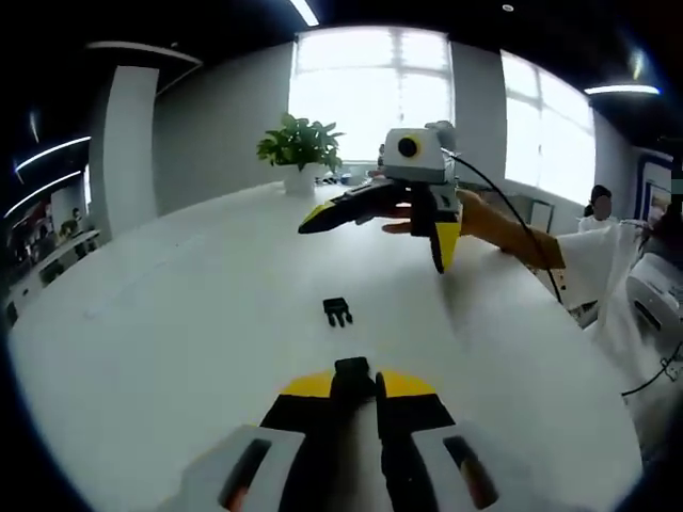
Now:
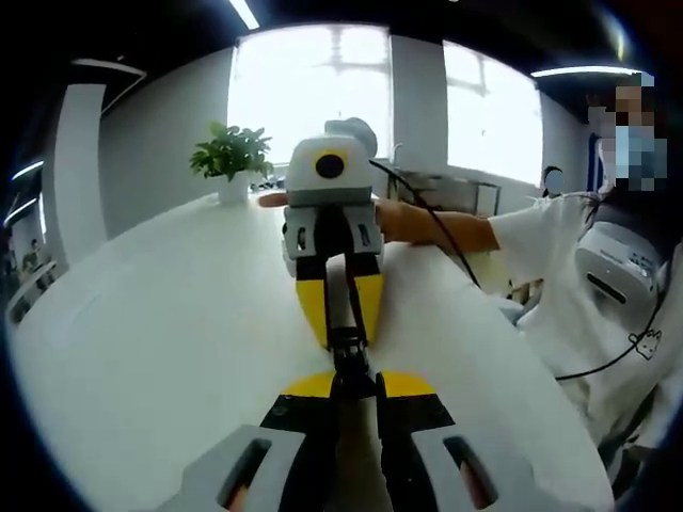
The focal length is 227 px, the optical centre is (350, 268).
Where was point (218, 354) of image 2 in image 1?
[334, 342]
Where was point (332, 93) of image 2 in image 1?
[394, 95]
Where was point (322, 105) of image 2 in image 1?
[383, 106]
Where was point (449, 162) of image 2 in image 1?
[506, 176]
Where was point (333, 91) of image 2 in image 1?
[395, 93]
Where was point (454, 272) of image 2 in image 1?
[534, 284]
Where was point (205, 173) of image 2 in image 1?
[272, 161]
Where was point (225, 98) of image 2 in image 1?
[286, 91]
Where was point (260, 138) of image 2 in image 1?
[331, 133]
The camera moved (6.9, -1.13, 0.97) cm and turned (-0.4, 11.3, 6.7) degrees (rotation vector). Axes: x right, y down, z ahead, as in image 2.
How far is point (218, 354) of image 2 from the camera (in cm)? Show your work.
In image 1: (334, 342)
Lens distortion: too large to triangulate
Depth by eye ≈ 14.9 cm
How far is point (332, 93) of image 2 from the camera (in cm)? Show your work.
In image 1: (394, 95)
Lens distortion: too large to triangulate
Depth by eye ≈ 181.0 cm
